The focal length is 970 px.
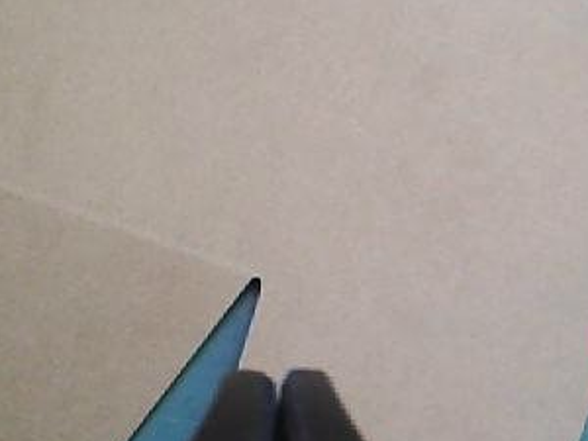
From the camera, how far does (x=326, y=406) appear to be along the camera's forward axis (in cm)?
10.9

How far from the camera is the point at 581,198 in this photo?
300 millimetres

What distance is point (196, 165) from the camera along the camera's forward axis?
0.29m

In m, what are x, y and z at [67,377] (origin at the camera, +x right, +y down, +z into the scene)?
(-0.062, 0.043, 0.267)

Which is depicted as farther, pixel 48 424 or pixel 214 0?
pixel 214 0

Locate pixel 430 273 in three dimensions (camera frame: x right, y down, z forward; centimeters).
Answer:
(4.0, 1.6, 28.8)

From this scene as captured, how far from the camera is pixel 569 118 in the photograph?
1.010ft

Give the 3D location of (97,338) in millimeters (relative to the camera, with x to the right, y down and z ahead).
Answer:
(-55, 33, 271)

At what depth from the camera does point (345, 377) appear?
276 mm

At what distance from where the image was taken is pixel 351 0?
1.023ft

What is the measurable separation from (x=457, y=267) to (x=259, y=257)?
0.06 metres

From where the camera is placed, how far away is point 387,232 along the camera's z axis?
0.952 ft

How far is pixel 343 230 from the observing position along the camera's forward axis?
288 mm

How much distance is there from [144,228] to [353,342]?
0.07 meters

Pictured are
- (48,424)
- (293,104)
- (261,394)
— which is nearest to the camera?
(261,394)

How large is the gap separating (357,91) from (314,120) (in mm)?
17

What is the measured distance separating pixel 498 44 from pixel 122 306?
14.6 cm

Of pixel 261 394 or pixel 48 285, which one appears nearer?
pixel 261 394

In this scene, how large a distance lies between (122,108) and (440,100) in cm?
9.9

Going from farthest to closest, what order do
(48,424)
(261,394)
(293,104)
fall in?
1. (293,104)
2. (48,424)
3. (261,394)

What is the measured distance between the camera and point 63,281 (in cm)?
27.5

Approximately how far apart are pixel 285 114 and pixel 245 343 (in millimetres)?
72
